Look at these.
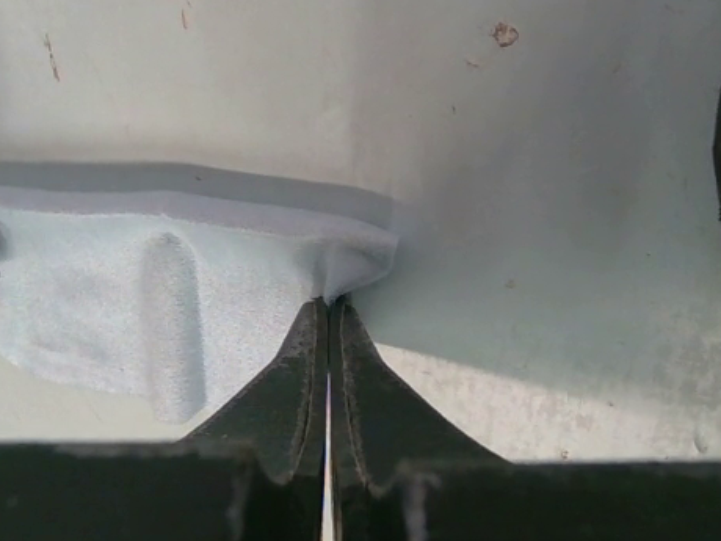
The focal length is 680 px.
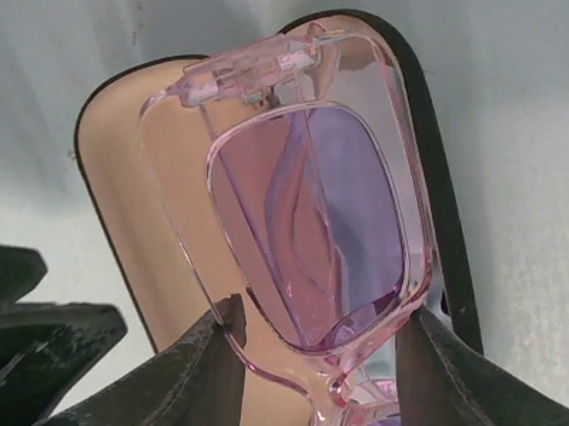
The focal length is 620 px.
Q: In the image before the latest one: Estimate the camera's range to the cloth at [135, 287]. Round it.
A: That's 17 centimetres.
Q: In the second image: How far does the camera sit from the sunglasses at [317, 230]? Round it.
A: I'd say 14 centimetres.
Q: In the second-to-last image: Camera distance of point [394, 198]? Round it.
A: I'd estimate 14 centimetres.
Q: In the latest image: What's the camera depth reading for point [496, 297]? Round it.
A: About 21 centimetres.
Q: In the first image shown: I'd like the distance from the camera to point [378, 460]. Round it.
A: 7 centimetres or so.
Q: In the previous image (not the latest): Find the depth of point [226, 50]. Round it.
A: That's 14 centimetres.
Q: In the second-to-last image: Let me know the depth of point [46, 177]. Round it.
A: Close to 17 centimetres.
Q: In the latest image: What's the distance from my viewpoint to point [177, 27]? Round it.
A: The camera is 22 centimetres from point [177, 27].
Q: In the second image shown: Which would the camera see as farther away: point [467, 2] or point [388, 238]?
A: That's point [467, 2].
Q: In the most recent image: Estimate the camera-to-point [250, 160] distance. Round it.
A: Close to 13 centimetres.
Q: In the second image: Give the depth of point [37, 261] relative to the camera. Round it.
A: 24 centimetres from the camera.
